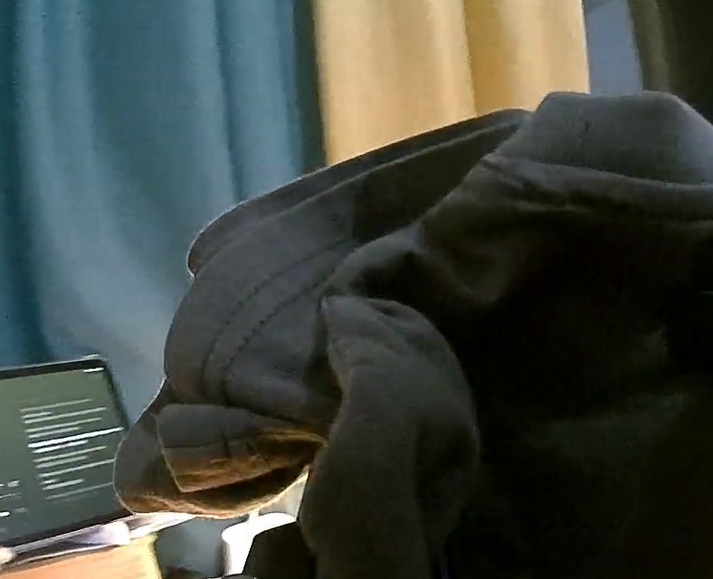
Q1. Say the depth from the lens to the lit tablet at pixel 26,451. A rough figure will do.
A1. 42 centimetres.

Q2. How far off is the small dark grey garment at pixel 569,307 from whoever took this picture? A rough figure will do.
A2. 11 centimetres.

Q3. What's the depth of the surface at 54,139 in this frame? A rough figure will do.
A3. 50 centimetres.

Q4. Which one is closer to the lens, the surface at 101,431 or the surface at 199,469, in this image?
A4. The surface at 199,469.

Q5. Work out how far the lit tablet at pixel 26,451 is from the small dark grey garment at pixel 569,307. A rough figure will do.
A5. 48 centimetres.

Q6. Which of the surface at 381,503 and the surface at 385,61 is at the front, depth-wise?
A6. The surface at 381,503.

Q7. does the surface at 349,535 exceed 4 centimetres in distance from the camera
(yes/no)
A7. Yes.

